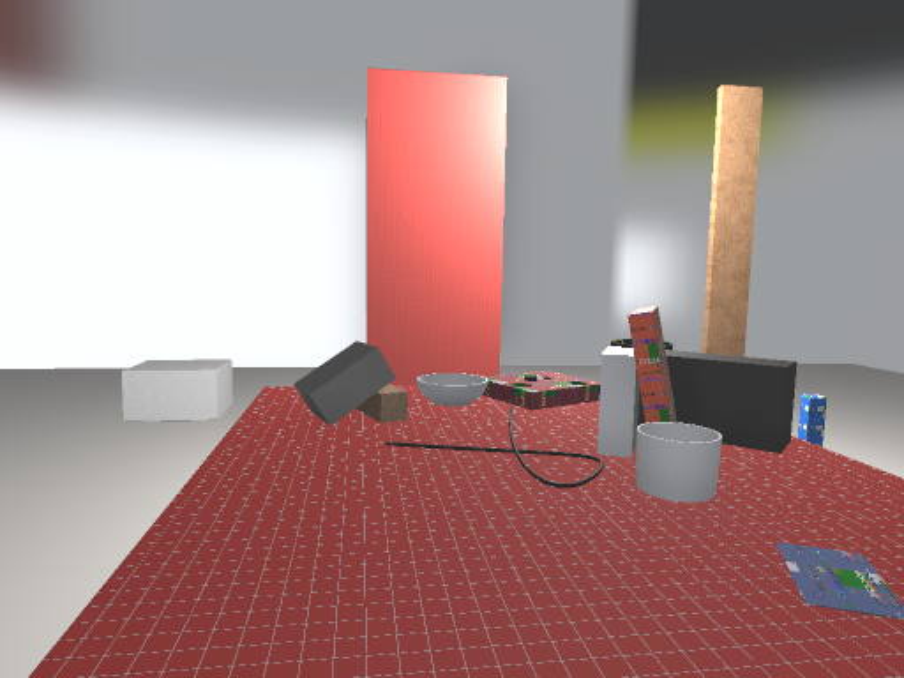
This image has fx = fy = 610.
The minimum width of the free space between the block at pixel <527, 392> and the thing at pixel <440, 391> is 0.021 m.
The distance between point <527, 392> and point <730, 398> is 0.267 m.
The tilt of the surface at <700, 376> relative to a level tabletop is 90 deg.
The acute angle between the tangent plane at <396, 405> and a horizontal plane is 90 deg.
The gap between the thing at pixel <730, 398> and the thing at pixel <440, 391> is 0.212 m.
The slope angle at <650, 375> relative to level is 90 deg.
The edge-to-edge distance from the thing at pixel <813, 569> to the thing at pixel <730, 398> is 0.249 m.
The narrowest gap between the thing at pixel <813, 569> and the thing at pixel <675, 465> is 0.083 m.
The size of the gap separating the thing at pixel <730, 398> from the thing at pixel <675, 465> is 0.149 m.
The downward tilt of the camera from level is 6 deg.
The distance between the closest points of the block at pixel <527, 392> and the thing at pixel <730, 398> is 0.122 m.
